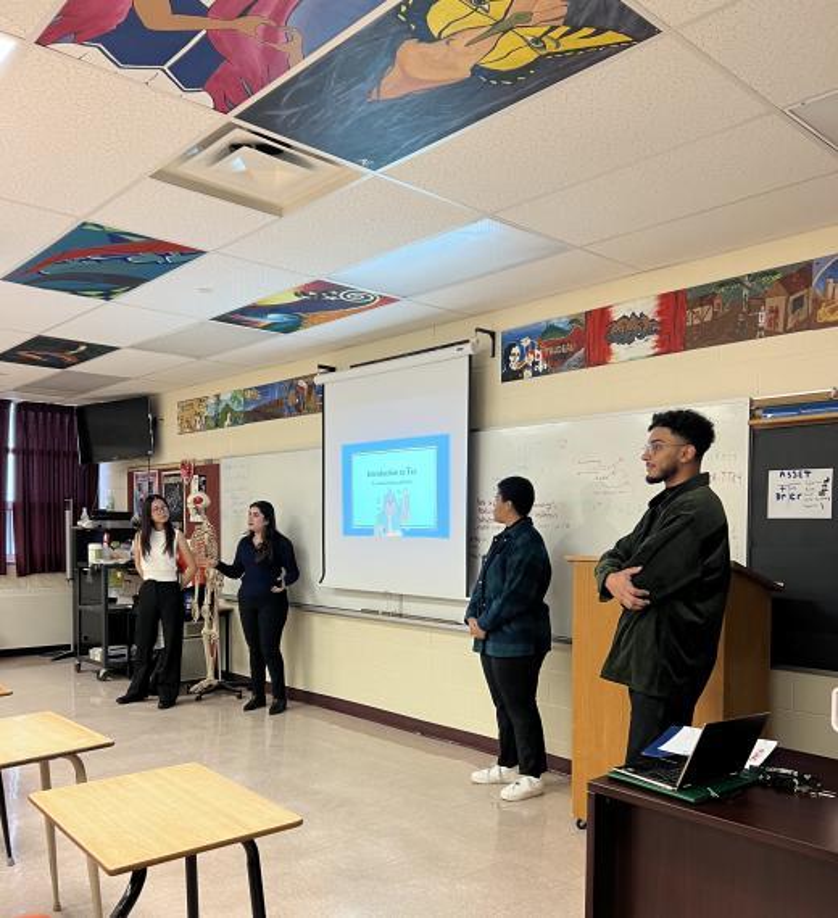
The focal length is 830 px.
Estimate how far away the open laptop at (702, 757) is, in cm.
174.9
